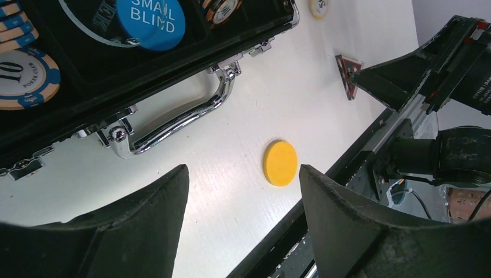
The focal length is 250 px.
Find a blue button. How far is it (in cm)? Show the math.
Position in the image: (152, 20)
Edges: (122, 25), (185, 25)
Apparent size = 185 − 122 = 63 px
Physical size ≈ 4.7 cm
Depth = focal length × physical size / apparent size = 250 × 4.7 / 63 = 18.7 cm
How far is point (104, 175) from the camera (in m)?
0.17
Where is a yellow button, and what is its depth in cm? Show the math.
Position in the image: (280, 163)
Edges: (280, 141), (280, 186)
Apparent size = 186 − 141 = 45 px
Physical size ≈ 4.9 cm
Depth = focal length × physical size / apparent size = 250 × 4.9 / 45 = 27.2 cm
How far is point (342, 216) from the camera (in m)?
0.08
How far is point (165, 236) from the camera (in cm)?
10.4
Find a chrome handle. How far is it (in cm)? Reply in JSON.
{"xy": [127, 150], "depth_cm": 16.1}
